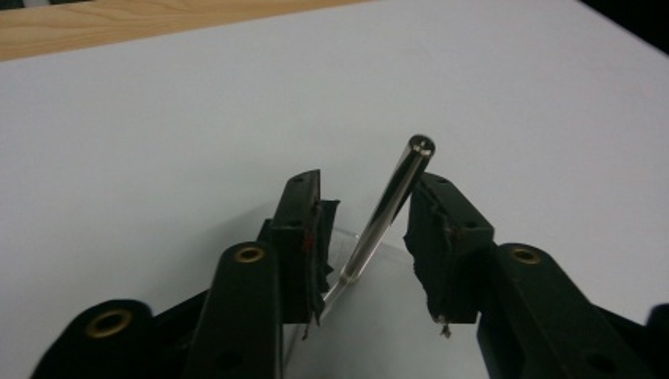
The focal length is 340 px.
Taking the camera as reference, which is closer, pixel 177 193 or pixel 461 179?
pixel 177 193

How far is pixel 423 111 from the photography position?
0.19 metres

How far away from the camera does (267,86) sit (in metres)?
0.18

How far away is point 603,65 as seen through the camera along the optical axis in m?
0.28

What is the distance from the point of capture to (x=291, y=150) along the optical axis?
156mm

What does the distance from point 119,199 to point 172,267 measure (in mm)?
35

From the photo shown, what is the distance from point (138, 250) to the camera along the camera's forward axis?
117 mm

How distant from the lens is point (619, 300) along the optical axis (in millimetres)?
143

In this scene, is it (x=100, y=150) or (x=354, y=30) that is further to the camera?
(x=354, y=30)

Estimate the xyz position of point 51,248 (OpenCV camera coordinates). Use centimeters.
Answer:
(-9.3, 1.9, 11.1)

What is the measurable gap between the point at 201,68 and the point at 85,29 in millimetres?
91

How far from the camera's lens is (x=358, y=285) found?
12.5cm

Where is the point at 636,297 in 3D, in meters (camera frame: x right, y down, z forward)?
(0.130, 0.046, 0.147)

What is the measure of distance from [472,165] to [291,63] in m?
0.11

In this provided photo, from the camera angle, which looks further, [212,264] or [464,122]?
[464,122]

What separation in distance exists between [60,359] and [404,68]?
0.692 feet

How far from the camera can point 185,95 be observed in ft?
0.54
